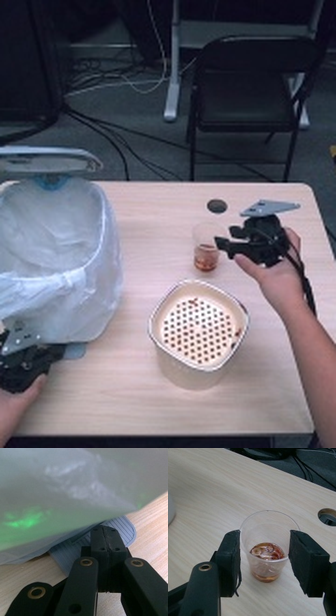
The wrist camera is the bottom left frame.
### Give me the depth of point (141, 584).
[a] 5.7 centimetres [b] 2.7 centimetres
a

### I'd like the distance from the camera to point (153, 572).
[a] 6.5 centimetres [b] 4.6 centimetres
a

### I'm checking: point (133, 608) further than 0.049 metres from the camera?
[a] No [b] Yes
b

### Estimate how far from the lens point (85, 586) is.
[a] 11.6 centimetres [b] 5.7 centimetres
b

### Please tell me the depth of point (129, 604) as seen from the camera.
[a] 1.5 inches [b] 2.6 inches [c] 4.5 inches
b

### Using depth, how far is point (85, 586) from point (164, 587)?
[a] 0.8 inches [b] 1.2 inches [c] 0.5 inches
b

